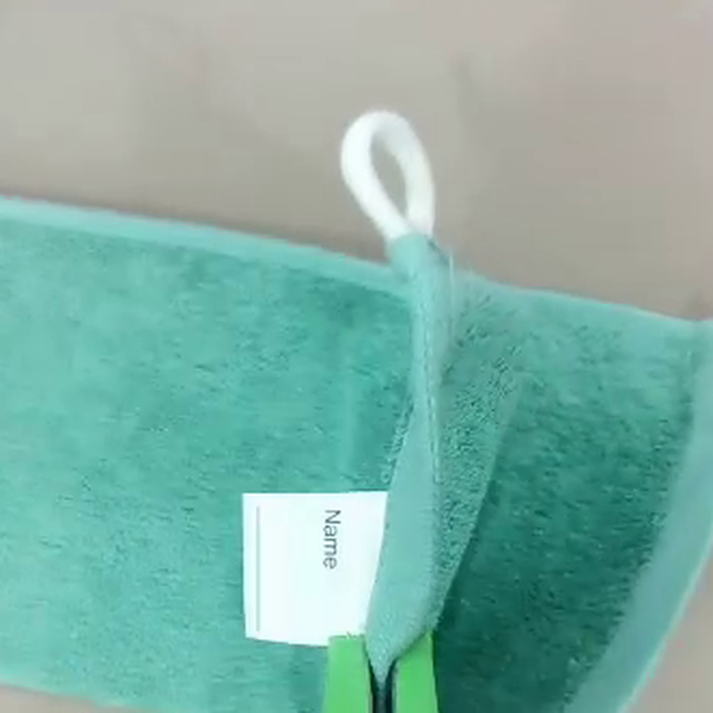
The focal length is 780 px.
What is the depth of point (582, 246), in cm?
25.6
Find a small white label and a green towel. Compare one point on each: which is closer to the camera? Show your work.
Small white label: at (311, 546), depth ≈ 14.5 cm
Green towel: at (63, 384), depth ≈ 26.0 cm
Compare the depths: 14.5 < 26.0
Closer to the camera: small white label
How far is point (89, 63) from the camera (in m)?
0.239
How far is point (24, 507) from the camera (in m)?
0.268
